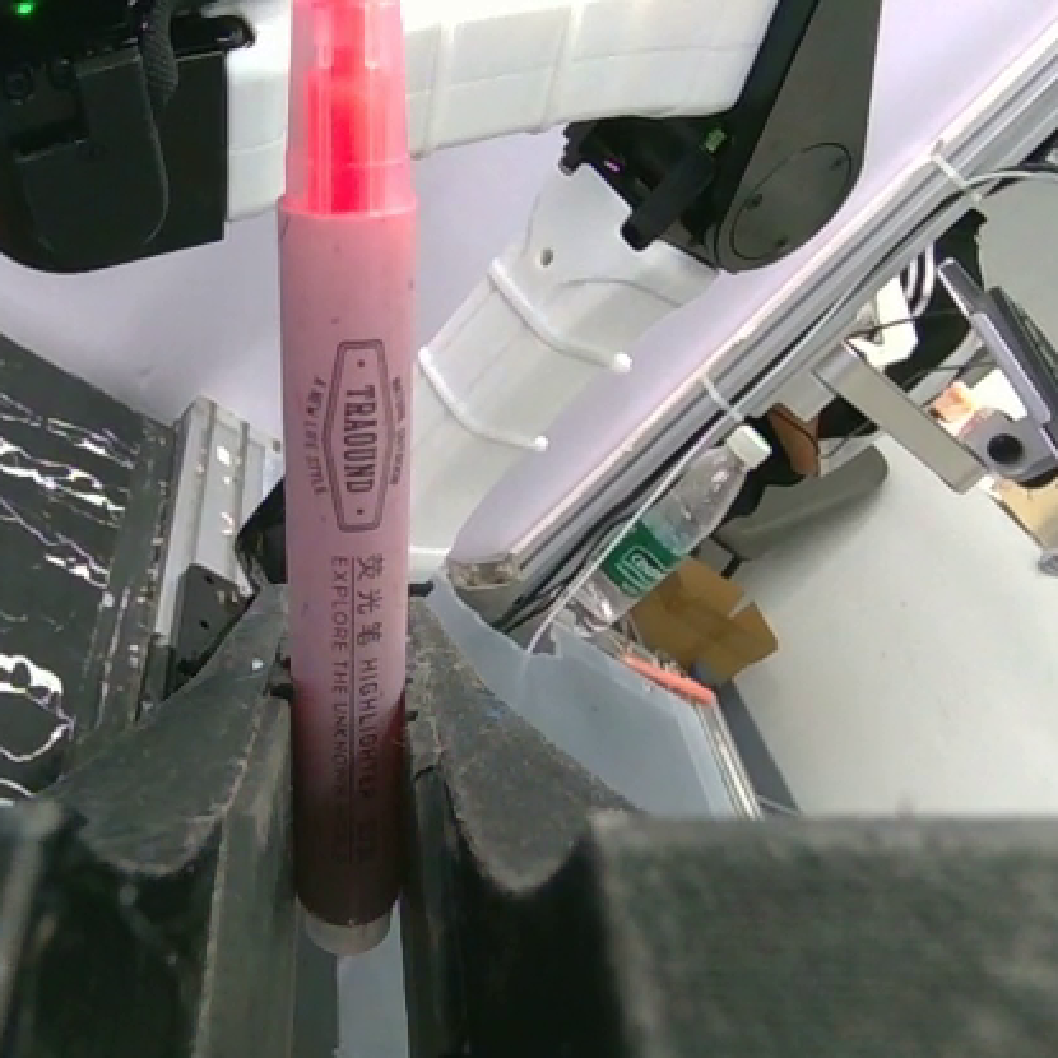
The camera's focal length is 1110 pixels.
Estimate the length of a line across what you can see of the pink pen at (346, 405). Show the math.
Real span: about 1.1 cm
Opposite edges: (284, 405), (409, 405)
Span in pixels = 409 - 284 = 125 px
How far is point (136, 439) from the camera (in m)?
0.73
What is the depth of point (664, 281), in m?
0.41
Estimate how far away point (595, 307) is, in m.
0.42
